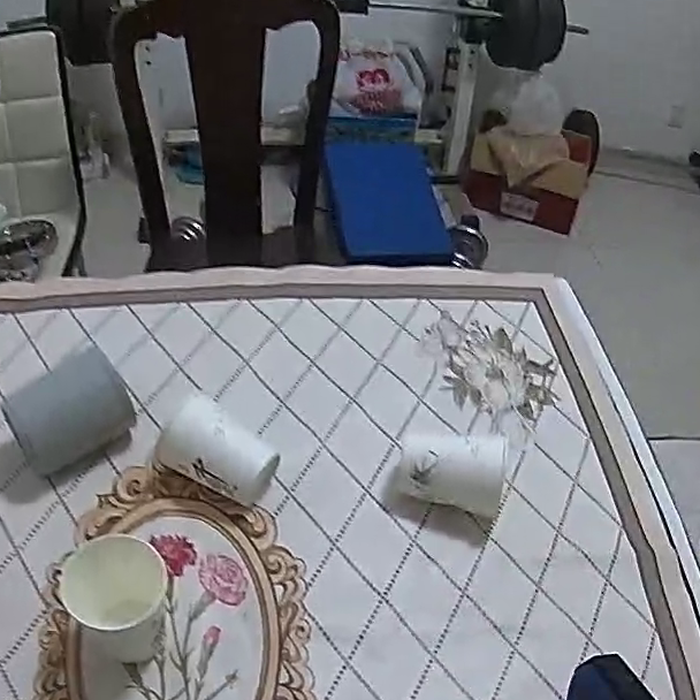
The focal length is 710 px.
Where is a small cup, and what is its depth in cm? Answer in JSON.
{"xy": [459, 471], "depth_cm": 57.0}
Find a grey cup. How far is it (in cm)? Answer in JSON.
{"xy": [69, 409], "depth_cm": 59.1}
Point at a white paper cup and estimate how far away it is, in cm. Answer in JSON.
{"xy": [114, 580], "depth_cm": 49.0}
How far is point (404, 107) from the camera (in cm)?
197.7
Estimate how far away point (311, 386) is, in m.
0.703
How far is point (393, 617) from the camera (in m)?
0.549
